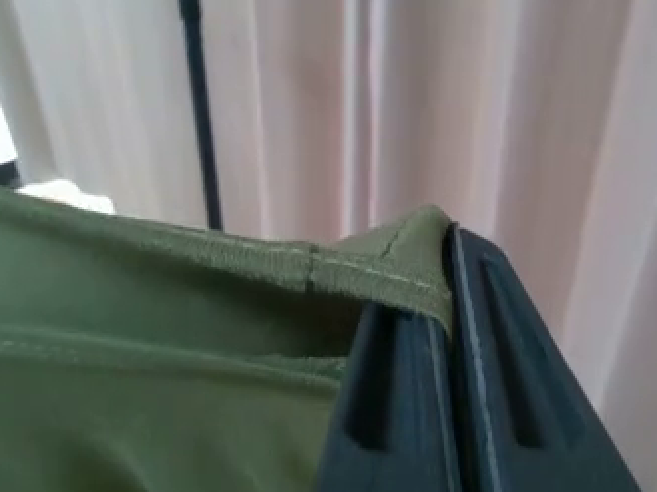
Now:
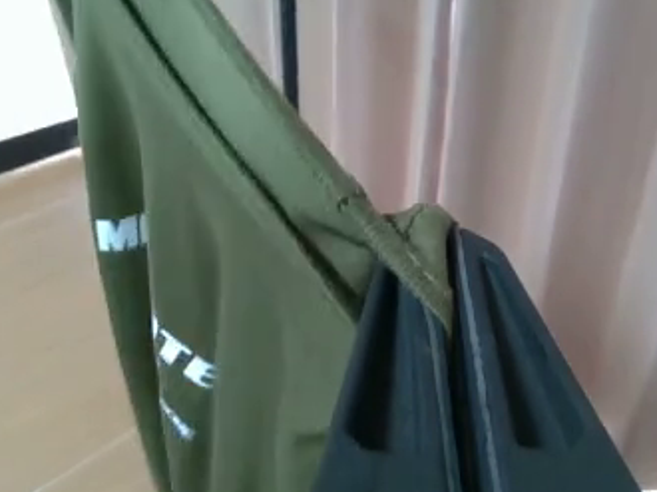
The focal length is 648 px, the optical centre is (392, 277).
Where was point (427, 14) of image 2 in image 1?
[348, 66]
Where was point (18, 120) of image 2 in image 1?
out of view
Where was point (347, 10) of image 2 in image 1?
[266, 62]
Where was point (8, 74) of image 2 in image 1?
out of view
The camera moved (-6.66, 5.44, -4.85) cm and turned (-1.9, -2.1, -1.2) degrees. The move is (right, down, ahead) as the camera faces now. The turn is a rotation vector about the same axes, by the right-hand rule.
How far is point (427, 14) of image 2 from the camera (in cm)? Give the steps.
In image 1: (348, 66)
Lens distortion: small
Without the rotation = (348, 66) rotated by (1.9, 2.1, 1.2) degrees = (376, 42)
Shift in x = 376 − 427 = -51 px
Pixels from centre = 376 − 392 = -16 px
Depth = (focal length × move right − pixels from centre × move ahead) ÷ shift = (648 × (-6.66) − (-16) × (-4.85)) ÷ (-51) = (-4315.68 − 77.6) ÷ (-51) = -4393.28 ÷ (-51) = 86.1 cm
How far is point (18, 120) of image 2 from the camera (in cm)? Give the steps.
In image 1: out of view, so can't triangulate
Estimated depth ≈ 176.8 cm
